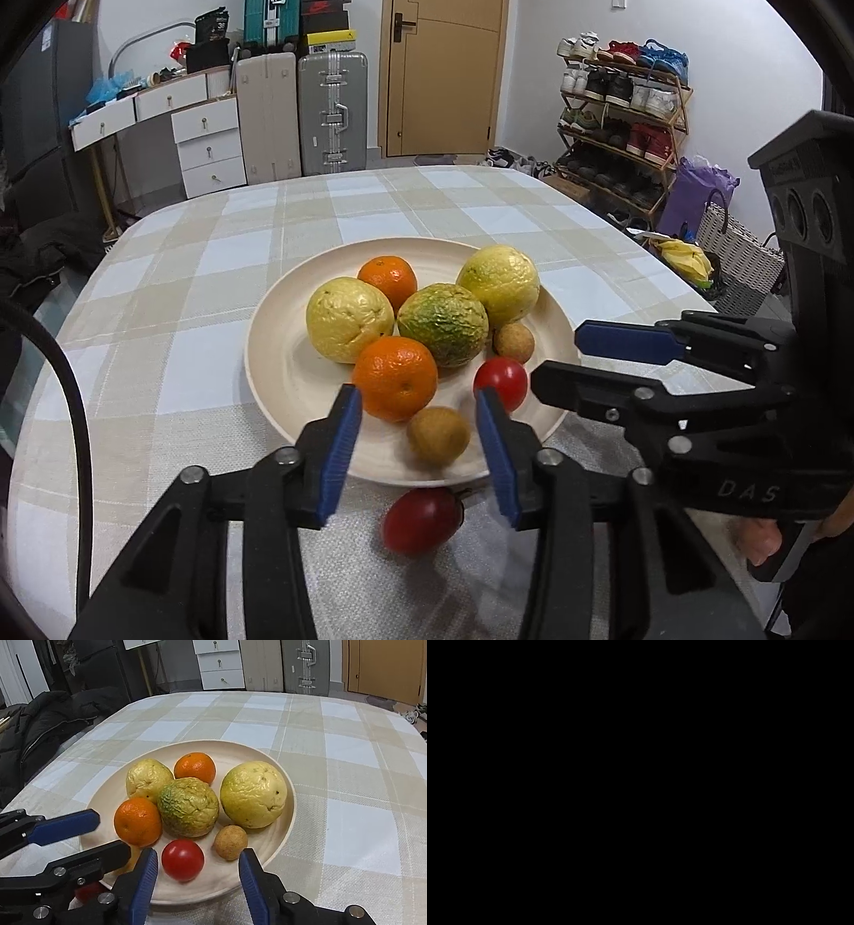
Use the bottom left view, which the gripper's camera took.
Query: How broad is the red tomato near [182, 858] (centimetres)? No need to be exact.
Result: 3 cm.
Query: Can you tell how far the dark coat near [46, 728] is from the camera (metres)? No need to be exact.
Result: 0.62 m.
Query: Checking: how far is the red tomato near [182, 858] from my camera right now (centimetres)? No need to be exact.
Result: 15 cm.
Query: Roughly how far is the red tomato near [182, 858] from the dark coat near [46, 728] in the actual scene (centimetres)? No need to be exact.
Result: 74 cm.
